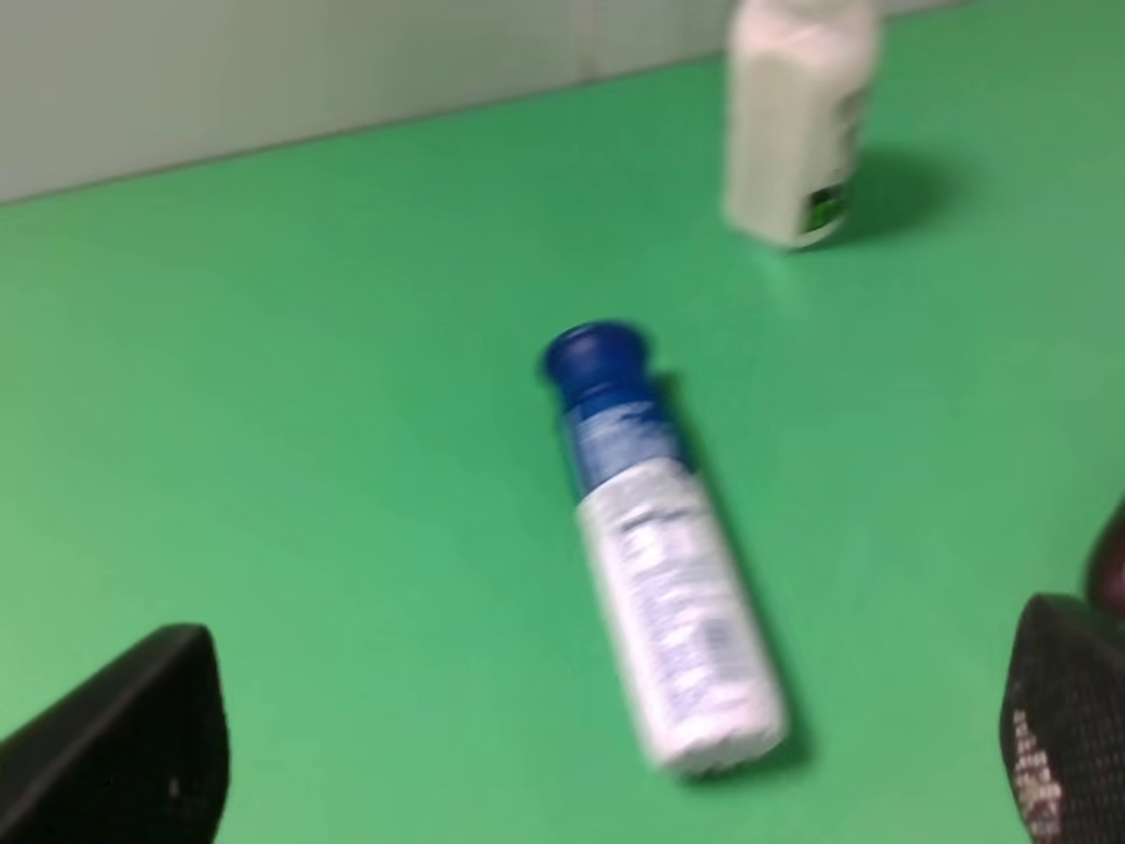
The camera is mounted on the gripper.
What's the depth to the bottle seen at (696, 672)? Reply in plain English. Seen from the camera, the bottle seen at (696, 672) lies at a depth of 32.9 cm.
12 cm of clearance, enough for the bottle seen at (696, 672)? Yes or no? Yes.
